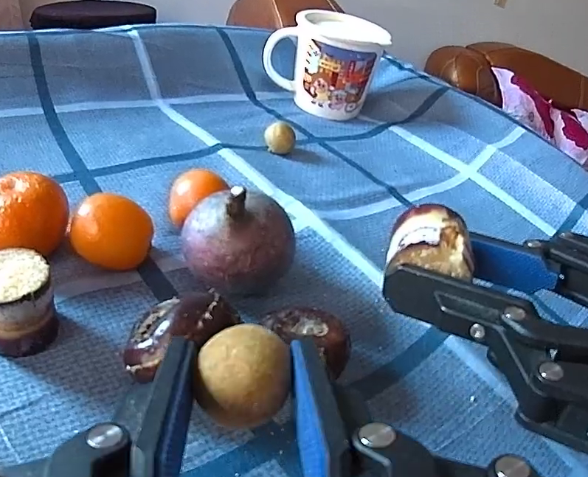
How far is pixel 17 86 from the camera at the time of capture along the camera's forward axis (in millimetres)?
312

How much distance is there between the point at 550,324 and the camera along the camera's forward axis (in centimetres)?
11.8

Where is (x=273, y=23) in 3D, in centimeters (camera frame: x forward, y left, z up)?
(130.3, 5.1, 67.2)

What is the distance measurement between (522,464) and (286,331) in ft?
0.365

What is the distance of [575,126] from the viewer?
222.8cm

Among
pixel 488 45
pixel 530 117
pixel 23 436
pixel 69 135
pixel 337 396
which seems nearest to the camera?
pixel 337 396

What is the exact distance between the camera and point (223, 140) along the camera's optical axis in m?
0.347

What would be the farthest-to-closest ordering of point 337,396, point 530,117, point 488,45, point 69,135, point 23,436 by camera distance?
point 488,45 > point 530,117 > point 69,135 > point 23,436 > point 337,396

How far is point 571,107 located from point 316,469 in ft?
10.216

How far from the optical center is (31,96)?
31.7cm

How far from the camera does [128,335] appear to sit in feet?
0.571

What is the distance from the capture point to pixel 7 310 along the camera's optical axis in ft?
0.446

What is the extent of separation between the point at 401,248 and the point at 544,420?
0.081 metres

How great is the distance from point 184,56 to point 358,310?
0.326 m

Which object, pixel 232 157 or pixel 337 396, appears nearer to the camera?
pixel 337 396

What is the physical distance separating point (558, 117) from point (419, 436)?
8.664 feet

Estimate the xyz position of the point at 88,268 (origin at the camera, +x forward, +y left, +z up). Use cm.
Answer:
(19.8, 9.7, -1.5)

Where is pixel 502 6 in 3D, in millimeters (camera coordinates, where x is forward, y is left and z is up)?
(2397, -1376, 1464)

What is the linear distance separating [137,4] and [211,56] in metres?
1.877

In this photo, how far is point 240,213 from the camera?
0.184 m

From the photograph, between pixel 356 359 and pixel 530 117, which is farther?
pixel 530 117

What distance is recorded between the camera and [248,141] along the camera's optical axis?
0.361 m

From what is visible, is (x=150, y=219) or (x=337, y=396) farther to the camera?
(x=150, y=219)
